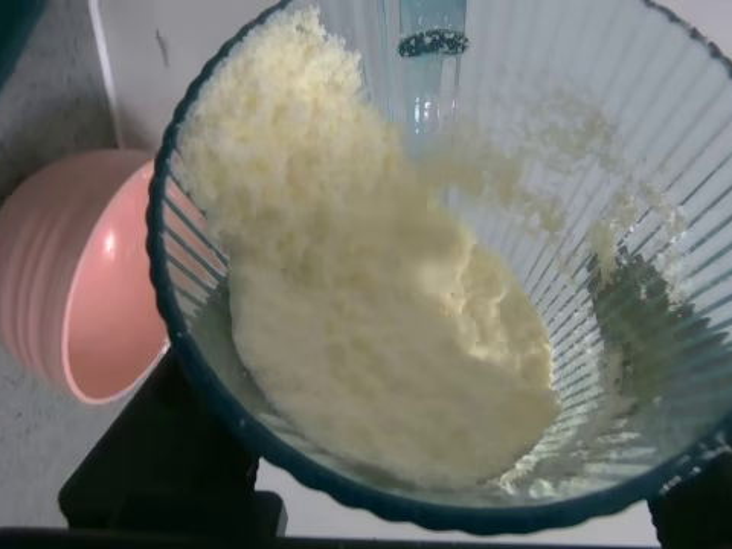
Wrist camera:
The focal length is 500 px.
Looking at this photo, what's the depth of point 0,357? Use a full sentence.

The z-distance from the camera to point 0,357 is 305 mm.

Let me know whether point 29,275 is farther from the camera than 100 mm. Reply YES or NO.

YES

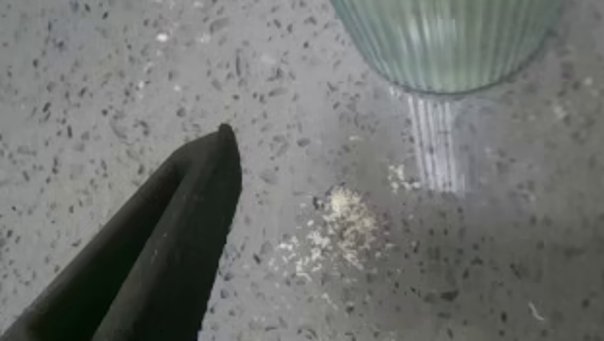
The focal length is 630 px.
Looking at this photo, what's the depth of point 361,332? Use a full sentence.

The z-distance from the camera to point 361,332 is 190 mm.

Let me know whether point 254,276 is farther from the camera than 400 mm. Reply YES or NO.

NO

